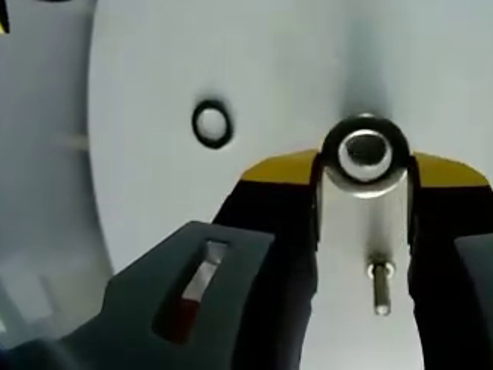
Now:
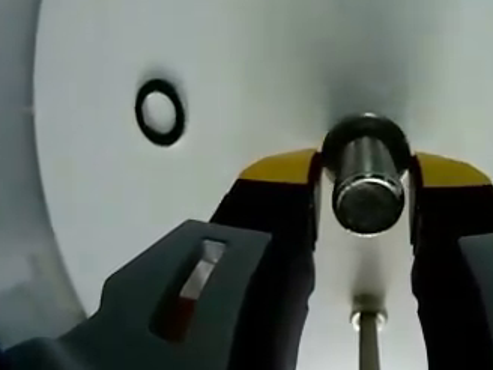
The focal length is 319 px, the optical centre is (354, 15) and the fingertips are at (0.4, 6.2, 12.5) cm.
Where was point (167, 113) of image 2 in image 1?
[218, 124]
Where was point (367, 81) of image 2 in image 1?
[368, 90]
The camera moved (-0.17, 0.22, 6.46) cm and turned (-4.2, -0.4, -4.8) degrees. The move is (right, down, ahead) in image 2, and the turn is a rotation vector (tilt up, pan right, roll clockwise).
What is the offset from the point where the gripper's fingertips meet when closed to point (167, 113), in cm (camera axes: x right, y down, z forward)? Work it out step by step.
Same point in image 1: (218, 124)
Lens distortion: too large to triangulate
Estimated depth ≈ 13.7 cm
Right of the camera ≈ -9.5 cm
Down from the camera ≈ 5.0 cm
From the fingertips = (right, down, depth) − fingertips = (-9.5, 5.0, 13.7) − (0.4, 6.2, 12.5) = (-9.9, -1.2, 1.2) cm
Between the fingers? no
